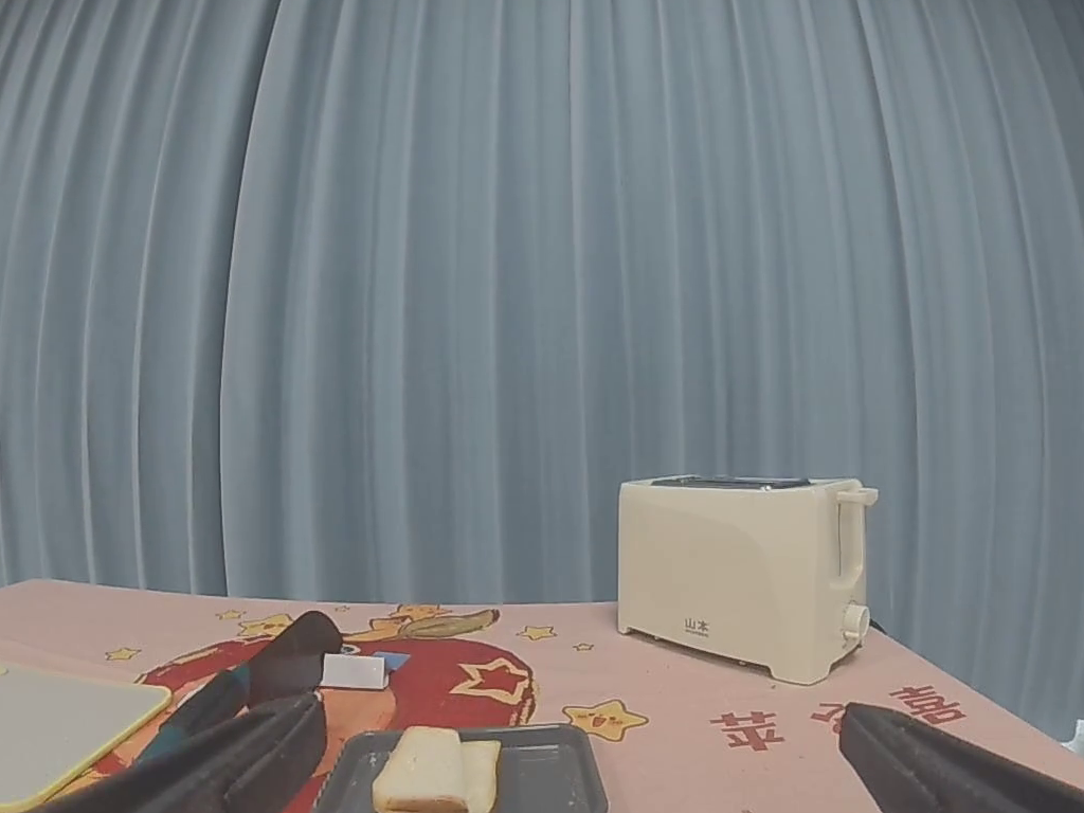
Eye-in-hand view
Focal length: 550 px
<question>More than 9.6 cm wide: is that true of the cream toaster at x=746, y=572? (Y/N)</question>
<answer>Y.</answer>
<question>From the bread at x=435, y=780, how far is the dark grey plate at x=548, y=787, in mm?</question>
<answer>My estimate is 67 mm.</answer>
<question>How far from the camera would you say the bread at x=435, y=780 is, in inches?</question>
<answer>10.2 in from the camera.</answer>
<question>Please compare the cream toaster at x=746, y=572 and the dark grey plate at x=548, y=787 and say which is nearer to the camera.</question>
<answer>The dark grey plate is in front.</answer>
